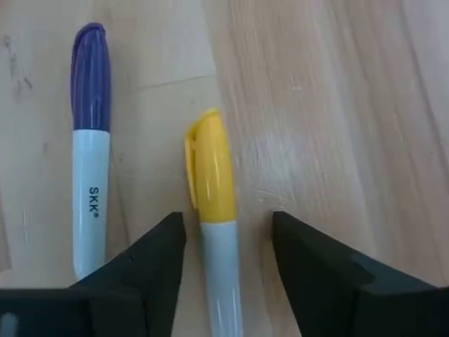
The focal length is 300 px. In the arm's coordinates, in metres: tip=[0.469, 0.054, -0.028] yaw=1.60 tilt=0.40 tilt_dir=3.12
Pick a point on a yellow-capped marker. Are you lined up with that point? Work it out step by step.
Yellow-capped marker: pixel (211, 202)
Going straight down, the gripper lands at: (228, 222)
Offset right in the picture ~ -0.007 m
Offset up in the picture ~ 0.008 m
Picture right, in the arm's axes = (cos(yaw), sin(yaw)) = (cos(1.60), sin(1.60)) = (-0.029, 1.000)
Picture up, in the arm's axes = (-sin(yaw), cos(yaw)) = (-1.000, -0.029)
Move = offset right * picture right + offset up * picture up = -0.007 * (-0.029, 1.000) + 0.008 * (-1.000, -0.029) = (-0.008, -0.007) m
Target = tip + move = (0.469, 0.054) + (-0.008, -0.007) = (0.461, 0.047) m
Distance to move = sqrt((-0.008)**2 + (-0.007)**2) = 0.011 m
Lined up (within 0.02 m)? 0.011 < 0.02, so yes
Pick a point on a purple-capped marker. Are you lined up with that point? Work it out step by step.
Purple-capped marker: pixel (90, 140)
Going straight down, the gripper lands at: (228, 222)
Offset right in the picture ~ -0.041 m
Offset up in the picture ~ 0.026 m
Picture right, in the arm's axes = (cos(yaw), sin(yaw)) = (cos(1.60), sin(1.60)) = (-0.029, 1.000)
Picture up, in the arm's axes = (-sin(yaw), cos(yaw)) = (-1.000, -0.029)
Move = offset right * picture right + offset up * picture up = -0.041 * (-0.029, 1.000) + 0.026 * (-1.000, -0.029) = (-0.025, -0.042) m
Target = tip + move = (0.469, 0.054) + (-0.025, -0.042) = (0.444, 0.012) m
Distance to move = sqrt((-0.025)**2 + (-0.042)**2) = 0.049 m
Lined up (within 0.02 m)? 0.049 >= 0.02, so no
